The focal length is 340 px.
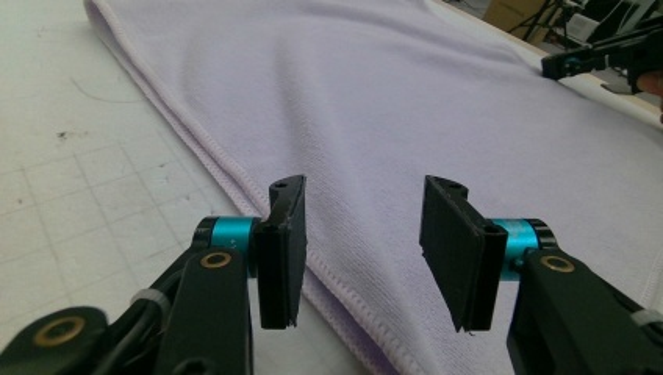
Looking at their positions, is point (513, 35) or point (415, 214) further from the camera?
point (513, 35)

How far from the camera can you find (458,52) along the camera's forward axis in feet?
1.21

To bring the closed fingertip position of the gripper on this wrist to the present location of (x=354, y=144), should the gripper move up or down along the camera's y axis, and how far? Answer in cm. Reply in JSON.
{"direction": "up", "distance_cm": 3.4}

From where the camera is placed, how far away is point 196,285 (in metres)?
0.06

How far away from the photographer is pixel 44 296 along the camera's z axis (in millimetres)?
116

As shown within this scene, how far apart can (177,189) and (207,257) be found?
4.05 inches

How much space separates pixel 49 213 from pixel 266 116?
121 mm

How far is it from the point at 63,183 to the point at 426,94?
251 mm

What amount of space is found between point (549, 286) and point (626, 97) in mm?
469

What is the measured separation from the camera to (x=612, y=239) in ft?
0.66

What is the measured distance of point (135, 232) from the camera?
140 millimetres

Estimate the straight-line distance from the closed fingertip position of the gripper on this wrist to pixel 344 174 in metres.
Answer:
0.08

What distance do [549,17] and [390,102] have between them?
2.91m

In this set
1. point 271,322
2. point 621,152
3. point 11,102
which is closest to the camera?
point 271,322

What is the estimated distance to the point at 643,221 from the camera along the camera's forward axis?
0.22m

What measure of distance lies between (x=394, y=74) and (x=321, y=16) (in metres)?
0.12

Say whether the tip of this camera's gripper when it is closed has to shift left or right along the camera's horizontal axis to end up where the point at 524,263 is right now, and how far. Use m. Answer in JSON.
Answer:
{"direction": "right", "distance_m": 0.030}

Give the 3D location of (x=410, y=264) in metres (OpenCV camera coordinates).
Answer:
(0.037, 0.036, 0.158)

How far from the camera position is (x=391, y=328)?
13.3 centimetres

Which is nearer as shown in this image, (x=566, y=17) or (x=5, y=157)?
(x=5, y=157)

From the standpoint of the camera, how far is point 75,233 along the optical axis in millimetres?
134

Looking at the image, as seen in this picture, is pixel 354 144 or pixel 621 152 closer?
pixel 354 144

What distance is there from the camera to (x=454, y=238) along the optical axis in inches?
3.27

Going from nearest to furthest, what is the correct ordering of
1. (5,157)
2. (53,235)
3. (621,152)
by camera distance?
(53,235) < (5,157) < (621,152)

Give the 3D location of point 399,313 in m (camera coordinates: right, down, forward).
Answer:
(0.028, 0.052, 0.140)

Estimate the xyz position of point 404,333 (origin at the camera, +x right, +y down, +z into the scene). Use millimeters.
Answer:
(29, 58, 134)

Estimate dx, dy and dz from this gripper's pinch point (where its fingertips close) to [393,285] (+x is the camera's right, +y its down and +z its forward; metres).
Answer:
(0.017, 0.035, 0.035)
